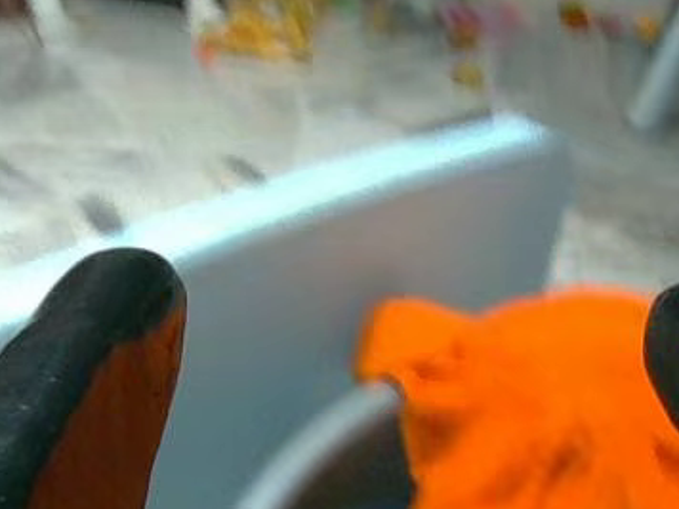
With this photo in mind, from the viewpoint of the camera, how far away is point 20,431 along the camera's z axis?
0.063m

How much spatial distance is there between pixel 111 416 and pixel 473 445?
0.222 meters

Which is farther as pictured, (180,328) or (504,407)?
(504,407)

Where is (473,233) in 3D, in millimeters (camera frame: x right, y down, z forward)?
(68, -10, 385)

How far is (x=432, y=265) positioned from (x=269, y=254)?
0.101m

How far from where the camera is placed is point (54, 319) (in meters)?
0.079

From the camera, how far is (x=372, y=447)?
0.994 ft

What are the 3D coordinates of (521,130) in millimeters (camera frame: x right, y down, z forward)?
(92, -62, 383)

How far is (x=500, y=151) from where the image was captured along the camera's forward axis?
0.367 metres

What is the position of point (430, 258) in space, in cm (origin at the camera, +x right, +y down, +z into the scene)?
(4.4, 0.2, 37.2)

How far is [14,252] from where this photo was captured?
120.7 centimetres

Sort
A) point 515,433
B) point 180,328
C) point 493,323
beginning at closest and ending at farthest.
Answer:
point 180,328 → point 515,433 → point 493,323

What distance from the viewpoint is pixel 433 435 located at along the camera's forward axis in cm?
29.8

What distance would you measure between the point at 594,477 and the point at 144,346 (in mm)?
200

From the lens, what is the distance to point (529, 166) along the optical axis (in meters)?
0.387

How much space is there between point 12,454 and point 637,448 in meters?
0.269

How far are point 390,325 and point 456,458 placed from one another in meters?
0.073

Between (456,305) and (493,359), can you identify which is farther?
(456,305)

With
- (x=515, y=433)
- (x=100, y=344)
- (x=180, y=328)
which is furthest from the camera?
(x=515, y=433)

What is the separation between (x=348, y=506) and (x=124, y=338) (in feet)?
0.777

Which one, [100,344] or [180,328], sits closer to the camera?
[100,344]

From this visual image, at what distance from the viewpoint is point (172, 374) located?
0.331 feet

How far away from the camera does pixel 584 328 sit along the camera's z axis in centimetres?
32.3
